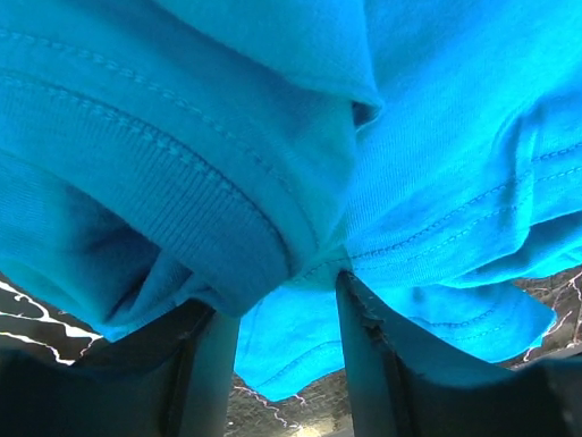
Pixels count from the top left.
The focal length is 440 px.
What is the depth value of the point at (228, 224)? Tell me briefly.
Answer:
Estimated at 3.6 inches.
Which one is closer up, the point at (533, 230) or the point at (485, 141)? Answer in a sentence.
Answer:
The closer one is the point at (485, 141).
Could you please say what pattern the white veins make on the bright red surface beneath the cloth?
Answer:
The surface is dark, not red; the veins are irregular.
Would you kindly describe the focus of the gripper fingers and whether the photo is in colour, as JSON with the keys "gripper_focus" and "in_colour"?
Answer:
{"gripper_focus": "blurry", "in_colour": true}
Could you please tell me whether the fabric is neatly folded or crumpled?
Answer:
Crumpled
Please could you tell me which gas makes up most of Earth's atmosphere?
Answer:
Nitrogen
What's the camera's distance to the point at (269, 250)? Tell me briefly.
Answer:
Estimated at 3.8 inches.
As seen in the photo, which lies farther from the camera: the point at (64, 326) or the teal-blue t-shirt at (305, 120)? Answer in a sentence.
Answer:
It would be the point at (64, 326).
